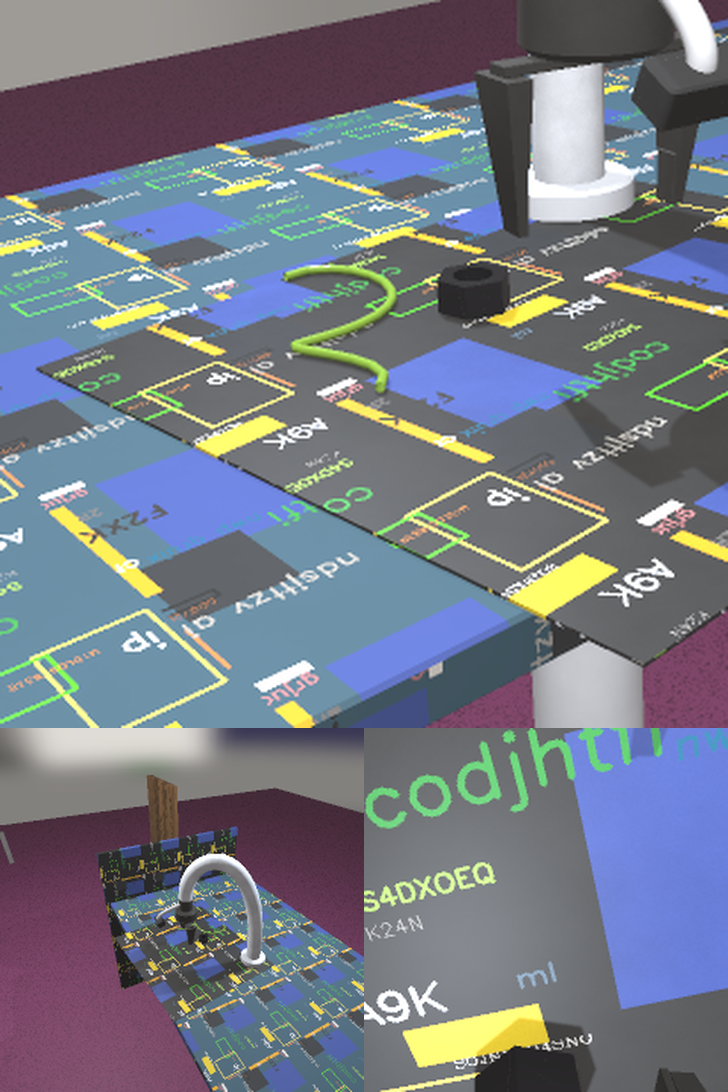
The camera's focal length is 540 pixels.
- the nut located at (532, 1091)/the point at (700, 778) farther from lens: The nut located at (532, 1091)
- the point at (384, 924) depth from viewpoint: 17 cm
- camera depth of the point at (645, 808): 16 cm
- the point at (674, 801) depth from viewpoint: 16 cm
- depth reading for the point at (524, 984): 19 cm
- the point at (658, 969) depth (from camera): 19 cm
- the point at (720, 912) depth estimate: 18 cm
